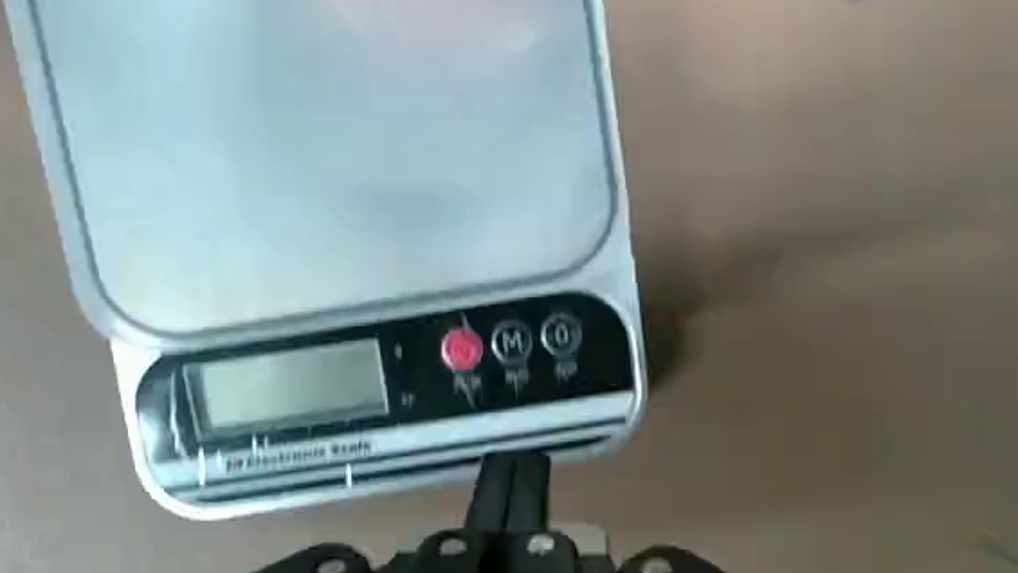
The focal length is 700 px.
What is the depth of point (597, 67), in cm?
18.4
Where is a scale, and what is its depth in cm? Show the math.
Pixel: (339, 112)
Endpoints: (45, 177), (615, 108)
Size in pixels = sqrt((615 - 45)**2 + (177 - 108)**2) = 574 px
Physical size ~ 14.4 cm
Depth = focal length * physical size / size in pixels = 700 * 14.4 / 574 = 17.6 cm
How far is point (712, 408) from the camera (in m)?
0.235
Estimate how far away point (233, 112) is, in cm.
17.4
